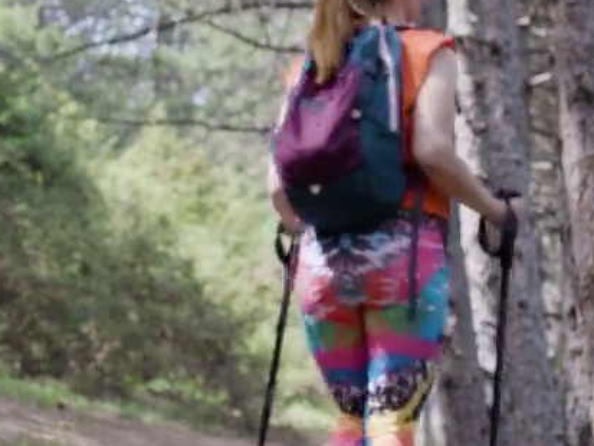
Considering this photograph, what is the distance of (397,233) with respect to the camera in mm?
4604

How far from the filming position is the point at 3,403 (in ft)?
38.9

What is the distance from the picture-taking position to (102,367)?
18.0m

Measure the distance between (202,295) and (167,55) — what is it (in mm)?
13913

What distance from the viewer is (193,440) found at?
13717 millimetres

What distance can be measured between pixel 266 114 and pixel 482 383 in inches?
816

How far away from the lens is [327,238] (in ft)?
15.4

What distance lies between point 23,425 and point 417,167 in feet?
21.6

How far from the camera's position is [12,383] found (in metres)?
14.1

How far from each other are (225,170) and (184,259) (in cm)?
615

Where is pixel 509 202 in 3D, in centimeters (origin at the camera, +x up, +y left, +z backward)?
(7, -68, -489)

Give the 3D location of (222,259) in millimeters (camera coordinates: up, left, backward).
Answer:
(-496, 1010, -20319)

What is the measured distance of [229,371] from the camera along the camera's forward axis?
18.7m

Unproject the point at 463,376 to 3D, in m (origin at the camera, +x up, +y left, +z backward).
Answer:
(-0.99, -1.08, -9.78)

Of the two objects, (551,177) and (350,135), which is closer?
(350,135)

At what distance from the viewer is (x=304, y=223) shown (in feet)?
16.0

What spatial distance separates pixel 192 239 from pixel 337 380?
15.8m

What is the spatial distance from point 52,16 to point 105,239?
22689 millimetres

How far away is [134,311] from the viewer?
714 inches
